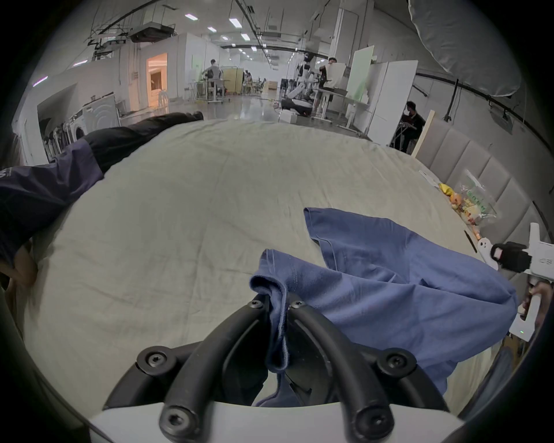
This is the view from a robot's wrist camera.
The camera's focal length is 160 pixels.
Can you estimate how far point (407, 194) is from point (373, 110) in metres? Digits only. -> 3.299
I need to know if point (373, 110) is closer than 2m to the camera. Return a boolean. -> False
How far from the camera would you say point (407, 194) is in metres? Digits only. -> 0.412
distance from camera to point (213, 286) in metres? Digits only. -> 0.177
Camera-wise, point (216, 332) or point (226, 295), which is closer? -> point (216, 332)
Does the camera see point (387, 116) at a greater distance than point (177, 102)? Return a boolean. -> False
